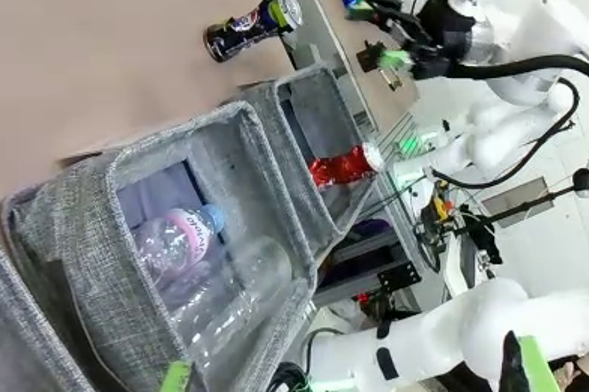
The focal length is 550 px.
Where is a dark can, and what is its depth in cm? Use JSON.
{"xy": [277, 15], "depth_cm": 68.7}
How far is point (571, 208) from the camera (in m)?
3.325
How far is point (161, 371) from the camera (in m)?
0.344
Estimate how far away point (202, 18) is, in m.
0.738
